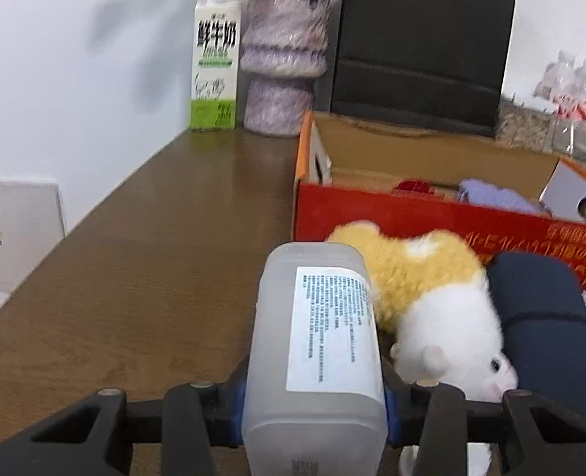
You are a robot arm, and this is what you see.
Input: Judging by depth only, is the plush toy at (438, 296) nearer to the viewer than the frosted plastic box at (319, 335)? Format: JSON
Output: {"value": false}
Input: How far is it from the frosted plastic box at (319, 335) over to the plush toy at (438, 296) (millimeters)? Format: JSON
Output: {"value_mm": 110}
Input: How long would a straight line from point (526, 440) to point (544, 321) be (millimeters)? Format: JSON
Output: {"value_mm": 172}
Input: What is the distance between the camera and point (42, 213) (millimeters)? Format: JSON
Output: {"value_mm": 862}
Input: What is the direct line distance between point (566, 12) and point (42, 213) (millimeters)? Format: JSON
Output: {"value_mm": 1169}
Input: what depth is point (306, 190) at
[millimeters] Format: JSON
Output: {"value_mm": 265}
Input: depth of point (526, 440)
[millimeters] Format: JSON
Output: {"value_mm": 68}
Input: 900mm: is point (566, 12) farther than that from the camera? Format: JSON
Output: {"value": false}
